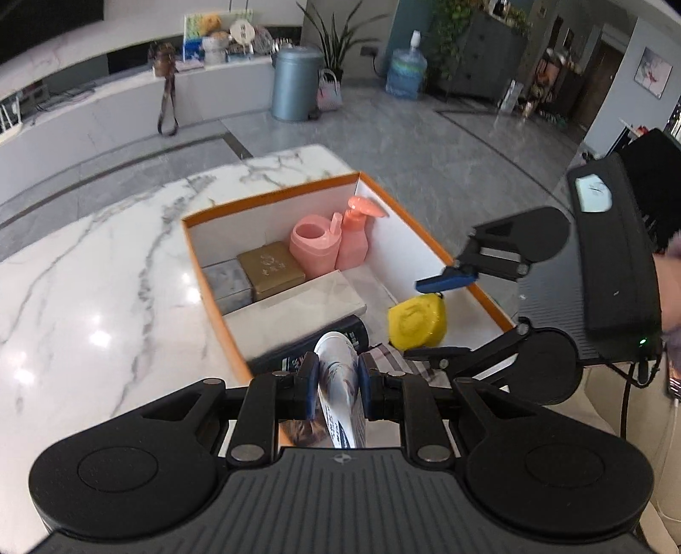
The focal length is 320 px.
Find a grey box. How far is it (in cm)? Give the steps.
Pixel: (227, 285)
Edge pixels: (220, 262), (240, 308)
Span in the image = √((240 - 220)² + (308 - 262)²) = 50 px
True span ≈ 5.1 cm
Depth = focal length × true span / span in the image = 320 × 5.1 / 50 = 32.6 cm
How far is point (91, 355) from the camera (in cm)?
26.1
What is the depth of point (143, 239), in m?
0.37
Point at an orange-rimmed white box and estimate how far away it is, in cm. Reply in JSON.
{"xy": [272, 196], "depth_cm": 29.9}
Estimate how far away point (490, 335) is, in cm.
27.0
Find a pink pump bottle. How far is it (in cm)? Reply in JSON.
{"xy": [355, 238], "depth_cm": 35.9}
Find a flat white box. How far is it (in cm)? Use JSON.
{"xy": [297, 302], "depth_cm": 32.0}
